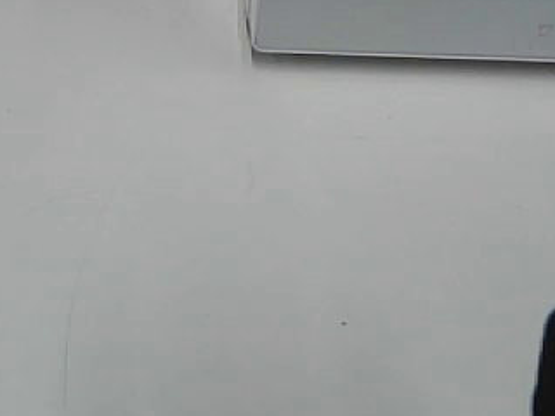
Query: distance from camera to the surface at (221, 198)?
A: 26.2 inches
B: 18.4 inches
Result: B
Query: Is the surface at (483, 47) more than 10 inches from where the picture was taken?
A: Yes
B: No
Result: A
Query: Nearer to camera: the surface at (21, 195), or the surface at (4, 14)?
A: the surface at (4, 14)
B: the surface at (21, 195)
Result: B
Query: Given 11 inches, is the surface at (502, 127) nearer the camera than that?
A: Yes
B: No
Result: B
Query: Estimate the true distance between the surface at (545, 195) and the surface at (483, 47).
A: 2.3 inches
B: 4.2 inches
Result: B
